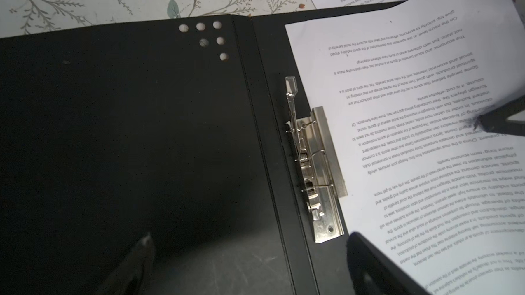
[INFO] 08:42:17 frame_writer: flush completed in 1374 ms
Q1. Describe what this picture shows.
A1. An open black binder with a metal clip mechanism lies on a surface with a leafy pattern, with printed white paper on its right side and dark gripper parts at the edges of the view.

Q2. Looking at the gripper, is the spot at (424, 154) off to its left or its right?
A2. Right

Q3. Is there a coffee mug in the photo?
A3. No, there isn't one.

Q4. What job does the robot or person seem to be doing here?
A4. Handling printed paper at a binder

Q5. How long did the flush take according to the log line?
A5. The flush took 1374 ms.

